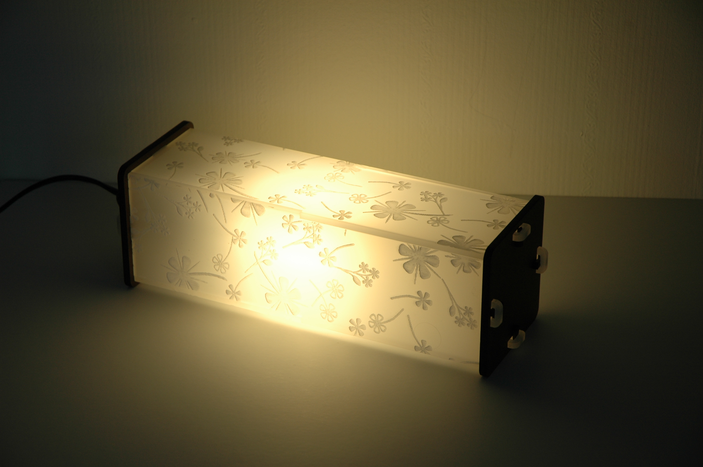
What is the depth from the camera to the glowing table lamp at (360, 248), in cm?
156.3
